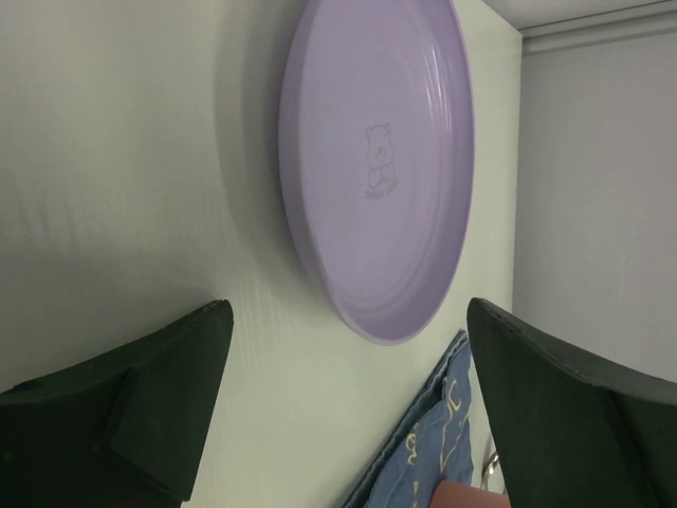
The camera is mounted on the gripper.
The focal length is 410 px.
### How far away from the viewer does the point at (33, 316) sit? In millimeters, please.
97

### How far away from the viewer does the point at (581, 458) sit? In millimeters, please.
75

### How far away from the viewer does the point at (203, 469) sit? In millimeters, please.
142

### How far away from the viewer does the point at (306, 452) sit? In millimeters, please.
191

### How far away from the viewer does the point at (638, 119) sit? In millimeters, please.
506

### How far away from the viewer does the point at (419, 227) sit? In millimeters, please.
279

